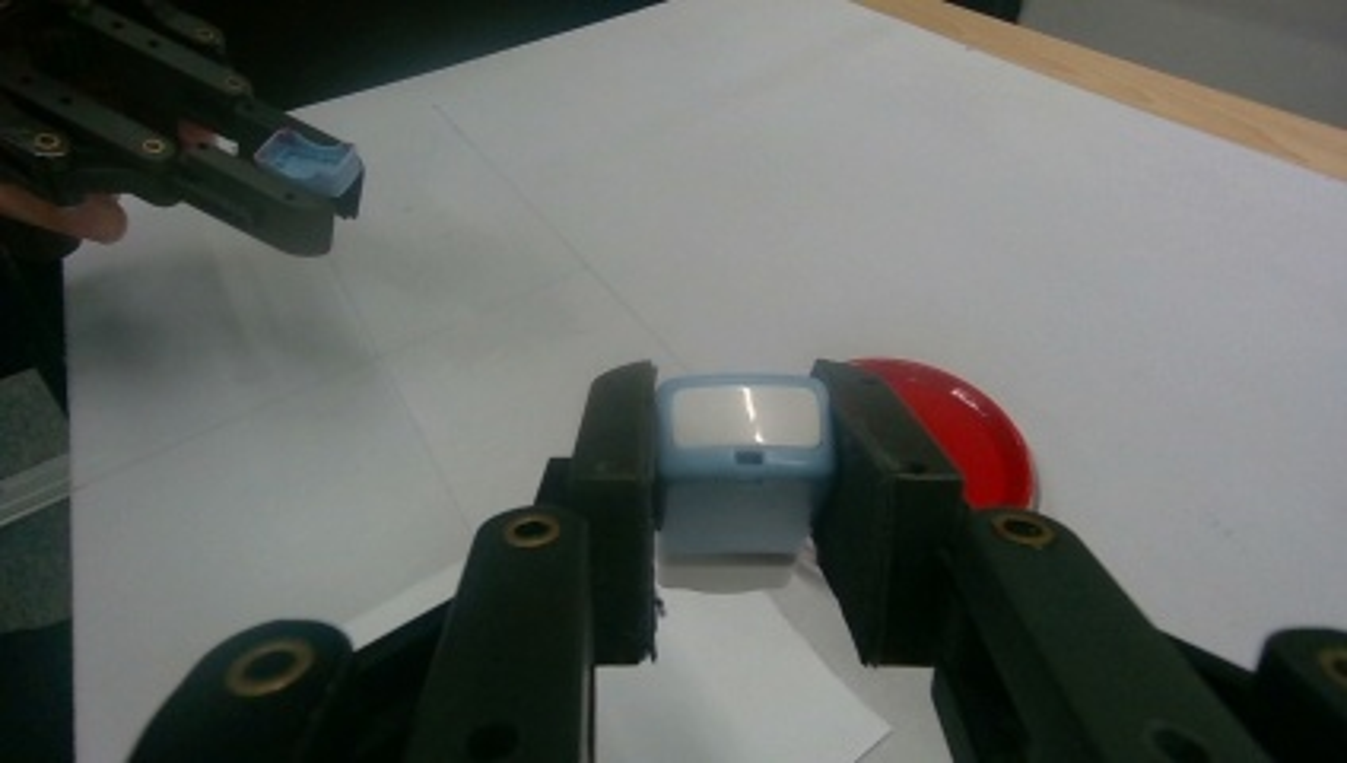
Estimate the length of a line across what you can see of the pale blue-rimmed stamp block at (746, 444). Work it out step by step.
True size ≈ 2.5 cm
Endpoints: (746, 376), (746, 551)
Size in the image = 551 − 376 = 175 px
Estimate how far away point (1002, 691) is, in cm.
6.3
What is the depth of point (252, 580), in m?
0.204
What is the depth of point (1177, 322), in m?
0.253
